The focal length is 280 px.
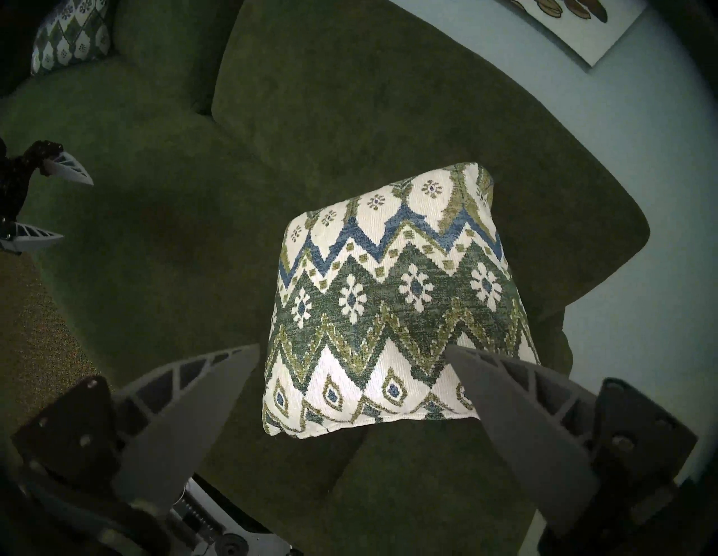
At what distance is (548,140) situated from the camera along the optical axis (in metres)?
0.411

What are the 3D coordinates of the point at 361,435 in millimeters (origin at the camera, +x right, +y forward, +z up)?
(13, 481, -294)

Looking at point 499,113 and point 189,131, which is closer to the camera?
point 499,113

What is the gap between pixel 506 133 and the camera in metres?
0.425

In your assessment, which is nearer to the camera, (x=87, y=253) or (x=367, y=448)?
(x=367, y=448)

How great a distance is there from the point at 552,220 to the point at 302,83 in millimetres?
547

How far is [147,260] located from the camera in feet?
1.597

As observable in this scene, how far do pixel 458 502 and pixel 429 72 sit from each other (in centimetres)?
66.1

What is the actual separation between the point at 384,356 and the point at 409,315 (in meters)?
0.057

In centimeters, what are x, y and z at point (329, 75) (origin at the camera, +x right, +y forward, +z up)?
(-4.7, 49.0, 38.8)

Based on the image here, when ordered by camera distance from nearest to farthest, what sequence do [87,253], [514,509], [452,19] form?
1. [514,509]
2. [87,253]
3. [452,19]

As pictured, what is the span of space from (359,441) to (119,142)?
869 mm

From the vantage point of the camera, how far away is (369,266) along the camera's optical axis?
35.9cm

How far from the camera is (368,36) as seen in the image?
440 mm

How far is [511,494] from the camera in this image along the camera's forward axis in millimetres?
296

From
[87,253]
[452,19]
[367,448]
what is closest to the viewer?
[367,448]

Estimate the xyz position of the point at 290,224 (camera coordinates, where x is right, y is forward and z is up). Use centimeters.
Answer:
(-12.5, 53.1, 10.0)

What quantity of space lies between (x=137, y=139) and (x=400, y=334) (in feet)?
2.524

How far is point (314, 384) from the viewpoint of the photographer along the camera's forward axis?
13.76 inches

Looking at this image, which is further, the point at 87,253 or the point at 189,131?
the point at 189,131

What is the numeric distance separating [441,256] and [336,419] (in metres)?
0.260

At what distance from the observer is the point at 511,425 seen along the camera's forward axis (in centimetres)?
7.2

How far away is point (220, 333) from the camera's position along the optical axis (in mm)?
482
